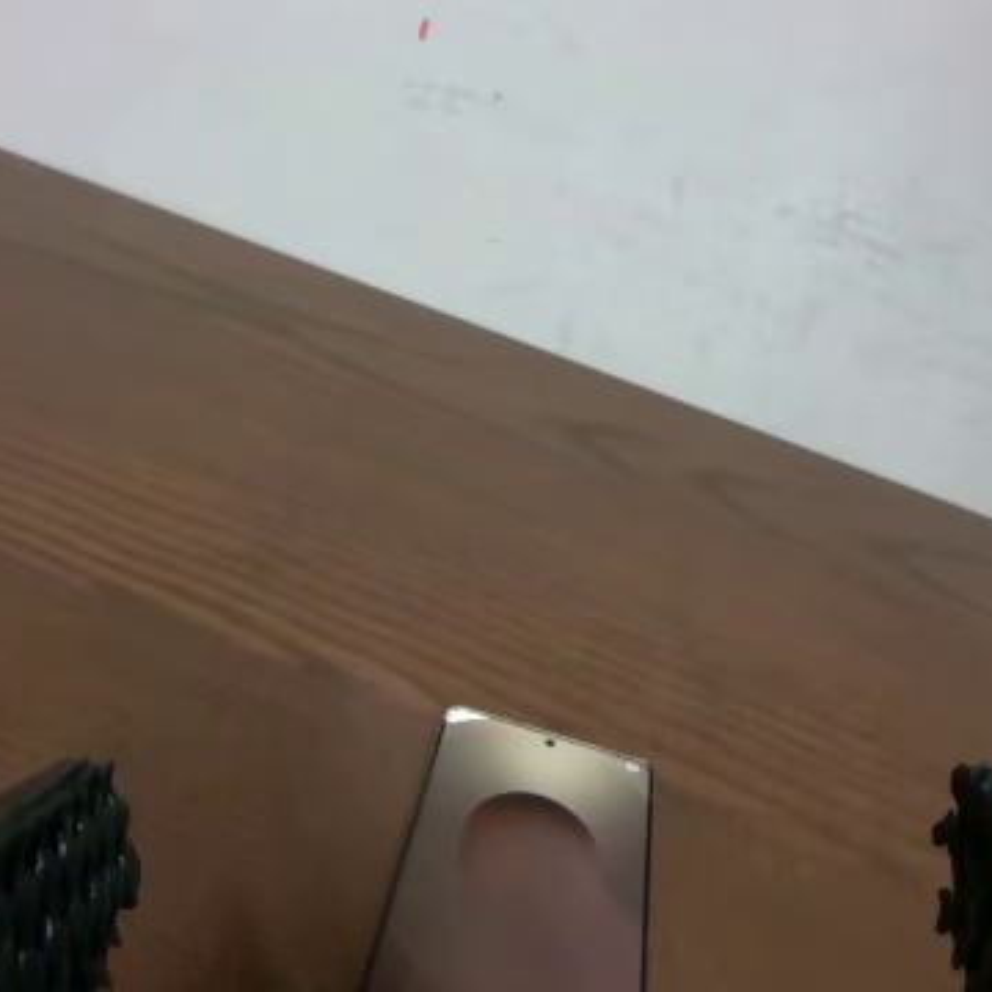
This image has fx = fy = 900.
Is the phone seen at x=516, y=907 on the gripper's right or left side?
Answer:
I'm going with left.
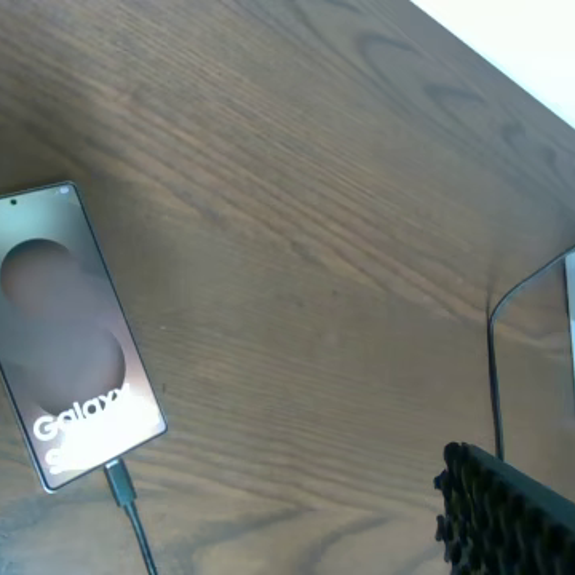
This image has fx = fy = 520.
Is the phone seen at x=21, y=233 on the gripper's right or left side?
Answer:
I'm going with left.
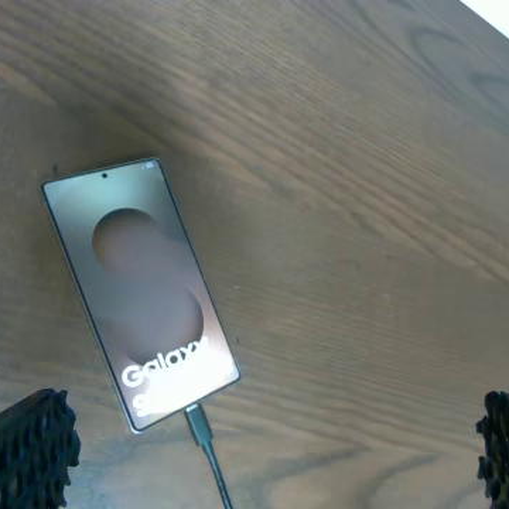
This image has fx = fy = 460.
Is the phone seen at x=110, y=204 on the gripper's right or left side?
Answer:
I'm going with left.
